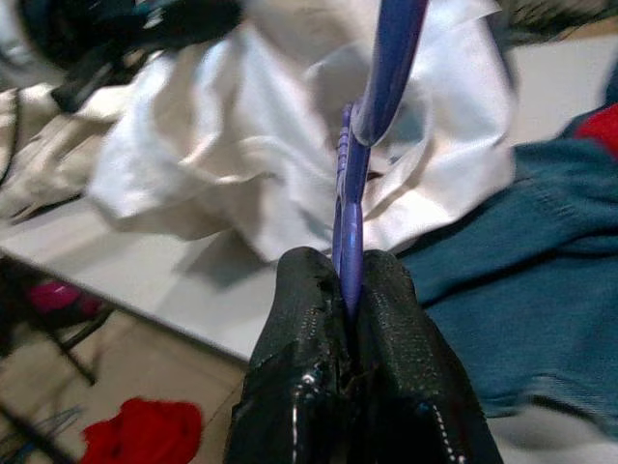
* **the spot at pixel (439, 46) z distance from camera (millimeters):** 215
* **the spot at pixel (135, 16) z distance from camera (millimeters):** 194
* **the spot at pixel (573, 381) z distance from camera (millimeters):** 158
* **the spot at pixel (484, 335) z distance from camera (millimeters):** 194
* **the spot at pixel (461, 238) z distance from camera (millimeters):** 233
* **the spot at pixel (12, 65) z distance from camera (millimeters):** 233
